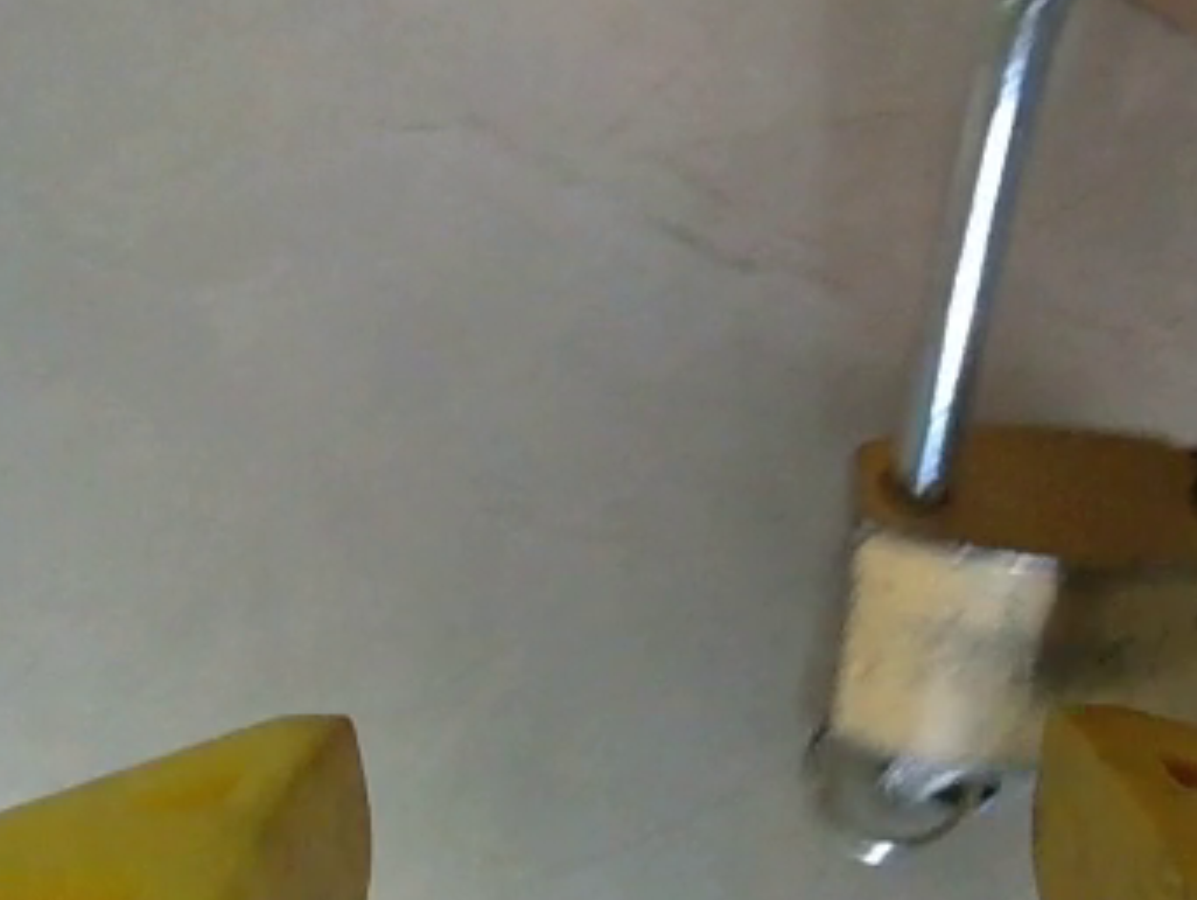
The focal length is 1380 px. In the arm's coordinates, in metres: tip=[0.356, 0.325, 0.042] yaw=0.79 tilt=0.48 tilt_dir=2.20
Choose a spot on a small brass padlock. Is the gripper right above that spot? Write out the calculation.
Small brass padlock: at (1058, 614)
Going straight down, the gripper lands at: (673, 682)
Gap right in the picture ~ 0.023 m
Gap up in the picture ~ 0.012 m
Picture right, in the arm's axes = (cos(yaw), sin(yaw)) = (cos(0.79), sin(0.79)) = (0.704, 0.710)
Picture up, in the arm's axes = (-sin(yaw), cos(yaw)) = (-0.710, 0.704)
Move = gap right * picture right + gap up * picture up = 0.023 * (0.704, 0.710) + 0.012 * (-0.710, 0.704) = (0.008, 0.025) m
New position = tip + move = (0.356, 0.325) + (0.008, 0.025) = (0.364, 0.350) m
Length of the move = sqrt(0.008**2 + 0.025**2) = 0.026 m
Lined up (within 0.02 m)? 0.026 >= 0.02, so no
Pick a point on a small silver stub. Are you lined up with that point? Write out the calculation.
Small silver stub: at (897, 786)
Going straight down, the gripper lands at: (673, 682)
Gap right in the picture ~ 0.017 m
Gap up in the picture ~ -0.006 m
Picture right, in the arm's axes = (cos(yaw), sin(yaw)) = (cos(0.79), sin(0.79)) = (0.704, 0.710)
Picture up, in the arm's axes = (-sin(yaw), cos(yaw)) = (-0.710, 0.704)
Move = gap right * picture right + gap up * picture up = 0.017 * (0.704, 0.710) + (-0.006) * (-0.710, 0.704) = (0.016, 0.008) m
New position = tip + move = (0.356, 0.325) + (0.016, 0.008) = (0.372, 0.333) m
Length of the move = sqrt(0.016**2 + 0.008**2) = 0.018 m
Lined up (within 0.02 m)? 0.018 < 0.02, so yes
